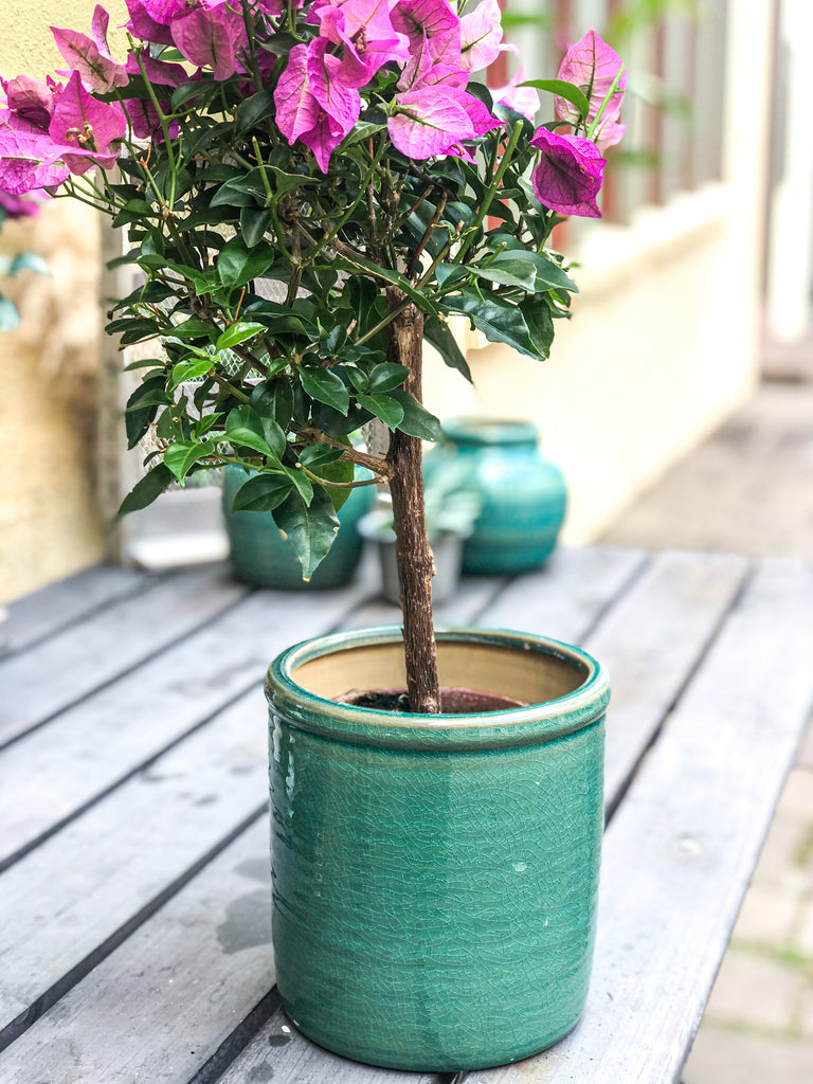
how wide would u say the teal glazed vase located at column 435, row 849 is
A) 16.2 centimeters
B) 29.3 centimeters
A
Can you estimate how long the pot rim located at column 445, row 723 is?
A) 16.7 centimeters
B) 8.1 centimeters
A
How far does the camera sit from the pot rim located at column 445, row 723?
A) 166.1 centimeters
B) 64.4 centimeters
C) 40.1 centimeters
D) 103.4 centimeters
D
What distance is the pink bougainvillea flower located at column 296, row 96 from the camera at?
A) 93.3 centimeters
B) 63.1 centimeters
A
How much is the distance from the teal glazed vase located at column 435, row 849 to the green leaf located at column 387, row 277?
A) 69.6 centimeters
B) 44.0 centimeters
C) 110.2 centimeters
D) 27.8 centimeters
D
